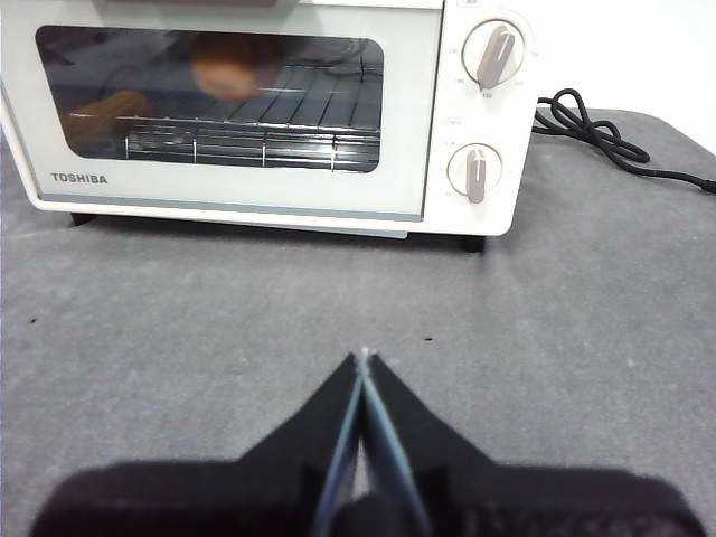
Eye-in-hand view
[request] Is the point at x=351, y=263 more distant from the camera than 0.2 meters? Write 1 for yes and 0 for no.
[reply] 1
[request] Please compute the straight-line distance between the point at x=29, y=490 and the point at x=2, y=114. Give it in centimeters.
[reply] 25.8 centimeters
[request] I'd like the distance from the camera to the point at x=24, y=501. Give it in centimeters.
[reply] 21.8 centimeters
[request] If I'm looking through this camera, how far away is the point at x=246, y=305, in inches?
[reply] 13.2 inches
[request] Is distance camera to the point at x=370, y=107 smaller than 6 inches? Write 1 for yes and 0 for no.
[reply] 0
